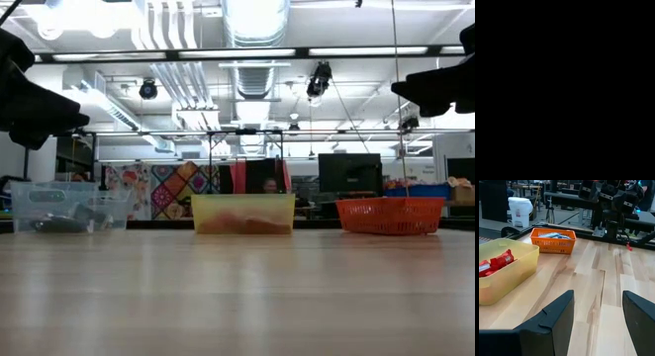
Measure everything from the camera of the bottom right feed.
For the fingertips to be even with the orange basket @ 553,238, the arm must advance 16.4 inches.
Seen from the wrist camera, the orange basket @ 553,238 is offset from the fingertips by 4.5 inches left.
